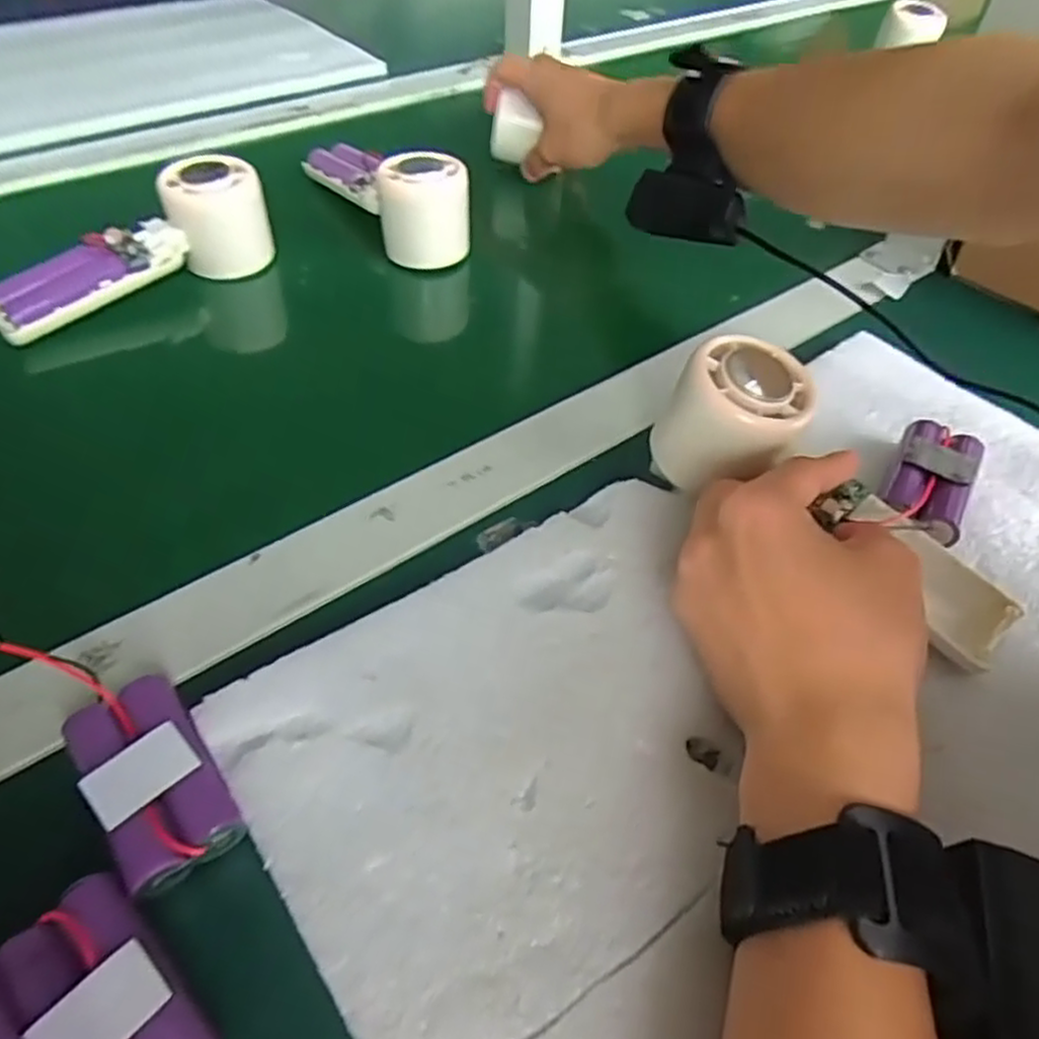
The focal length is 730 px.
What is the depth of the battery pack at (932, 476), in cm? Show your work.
Opposite edges: (971, 435), (934, 538)
Real size: about 5.0 cm
Apparent size = sqrt((971 - 934)^2 + (538 - 435)^2) = 109 px
Distance = focal length * real size / apparent size = 730 * 5.0 / 109 = 33.5 cm
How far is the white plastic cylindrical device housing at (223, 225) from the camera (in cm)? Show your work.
Opposite edges: (201, 155), (237, 280)
Real size: about 8.0 cm
Apparent size = sqrt((237 - 201)^2 + (280 - 155)^2) = 130 px
Distance = focal length * real size / apparent size = 730 * 8.0 / 130 = 44.9 cm
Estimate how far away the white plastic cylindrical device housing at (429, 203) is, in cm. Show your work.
Opposite edges: (421, 150), (421, 271)
Real size: about 7.7 cm
Apparent size = 271 - 150 = 121 px
Distance = focal length * real size / apparent size = 730 * 7.7 / 121 = 46.5 cm
